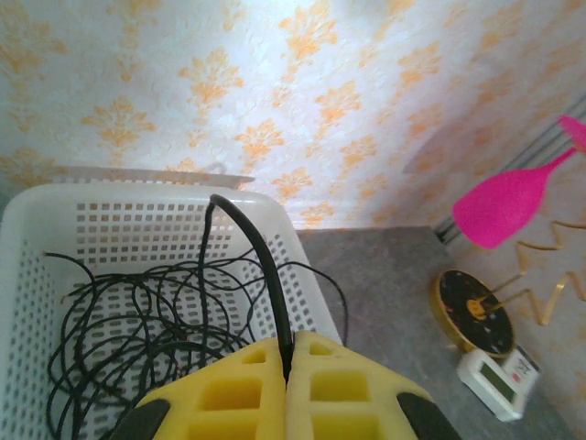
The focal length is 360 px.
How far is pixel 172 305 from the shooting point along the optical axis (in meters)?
0.40

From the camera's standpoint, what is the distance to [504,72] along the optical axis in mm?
441

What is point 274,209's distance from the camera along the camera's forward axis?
0.42 metres

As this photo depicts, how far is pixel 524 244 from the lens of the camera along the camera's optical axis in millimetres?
637

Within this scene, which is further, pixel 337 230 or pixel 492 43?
pixel 337 230

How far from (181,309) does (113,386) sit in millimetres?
100

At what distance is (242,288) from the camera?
43.1cm

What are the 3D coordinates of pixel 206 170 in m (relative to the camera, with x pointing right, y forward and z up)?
(-0.093, 0.408, 0.056)

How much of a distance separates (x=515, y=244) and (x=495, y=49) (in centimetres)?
38.6

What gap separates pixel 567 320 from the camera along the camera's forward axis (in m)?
0.58

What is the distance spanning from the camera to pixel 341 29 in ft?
1.06

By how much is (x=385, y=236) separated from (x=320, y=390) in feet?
1.97

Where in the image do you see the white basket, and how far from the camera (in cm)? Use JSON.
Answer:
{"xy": [110, 197], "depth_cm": 34.3}

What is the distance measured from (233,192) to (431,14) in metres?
0.27

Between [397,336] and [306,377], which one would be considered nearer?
[306,377]

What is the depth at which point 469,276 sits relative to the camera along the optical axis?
638 millimetres

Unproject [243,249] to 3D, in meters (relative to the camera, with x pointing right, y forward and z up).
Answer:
(-0.056, 0.444, -0.036)

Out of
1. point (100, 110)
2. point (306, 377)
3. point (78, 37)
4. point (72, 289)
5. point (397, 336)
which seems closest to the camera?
point (306, 377)
